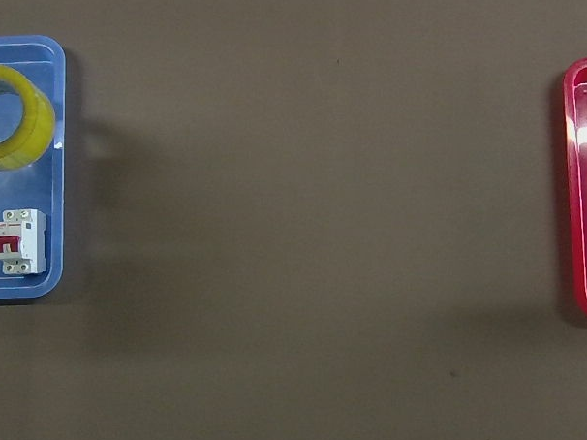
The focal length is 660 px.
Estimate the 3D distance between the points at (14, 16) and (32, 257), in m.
0.33
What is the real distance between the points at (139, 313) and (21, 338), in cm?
14.9
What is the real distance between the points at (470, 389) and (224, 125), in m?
0.46
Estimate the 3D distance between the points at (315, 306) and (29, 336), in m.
0.36
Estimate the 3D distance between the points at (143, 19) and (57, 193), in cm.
25.5
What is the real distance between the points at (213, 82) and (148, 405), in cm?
42.2
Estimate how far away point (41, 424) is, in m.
0.82
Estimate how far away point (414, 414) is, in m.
0.83
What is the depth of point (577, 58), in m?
0.88
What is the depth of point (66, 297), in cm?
84.1
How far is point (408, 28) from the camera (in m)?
0.88
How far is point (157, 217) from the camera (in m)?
0.86
